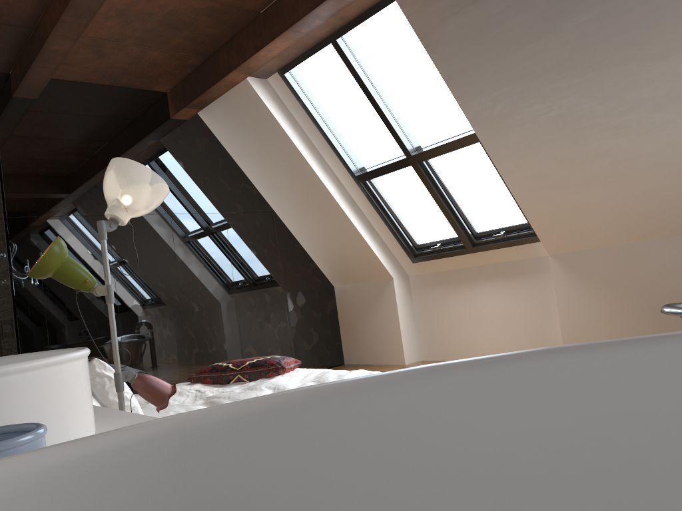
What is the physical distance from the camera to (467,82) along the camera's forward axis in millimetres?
4550

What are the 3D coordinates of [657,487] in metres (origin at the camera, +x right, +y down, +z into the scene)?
(0.11, 0.08, 0.21)

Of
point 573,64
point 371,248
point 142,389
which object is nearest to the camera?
point 142,389

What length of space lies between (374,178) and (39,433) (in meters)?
6.04

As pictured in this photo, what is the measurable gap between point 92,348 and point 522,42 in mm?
4614

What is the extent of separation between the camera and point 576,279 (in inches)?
201

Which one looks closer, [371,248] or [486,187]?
[486,187]

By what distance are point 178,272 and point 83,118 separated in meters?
1.81

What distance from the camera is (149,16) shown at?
482 centimetres

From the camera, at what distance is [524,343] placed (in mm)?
5835

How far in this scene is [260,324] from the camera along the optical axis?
6868 mm

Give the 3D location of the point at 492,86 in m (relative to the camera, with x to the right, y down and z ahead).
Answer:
(1.14, -1.28, 4.45)

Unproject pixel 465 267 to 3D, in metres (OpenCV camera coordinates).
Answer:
(1.33, 0.12, 6.33)

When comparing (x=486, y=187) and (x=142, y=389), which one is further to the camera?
(x=486, y=187)

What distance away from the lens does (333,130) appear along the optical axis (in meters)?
6.10

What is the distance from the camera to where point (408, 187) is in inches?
240

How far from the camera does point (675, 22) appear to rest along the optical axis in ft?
11.5

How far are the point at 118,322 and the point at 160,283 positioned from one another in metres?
0.59

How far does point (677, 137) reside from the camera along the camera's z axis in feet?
13.0

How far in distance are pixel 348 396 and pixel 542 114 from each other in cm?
458

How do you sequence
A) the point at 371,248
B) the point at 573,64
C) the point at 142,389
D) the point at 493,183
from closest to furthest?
the point at 142,389
the point at 573,64
the point at 493,183
the point at 371,248

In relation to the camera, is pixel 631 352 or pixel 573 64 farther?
pixel 573 64

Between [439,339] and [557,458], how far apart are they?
661cm
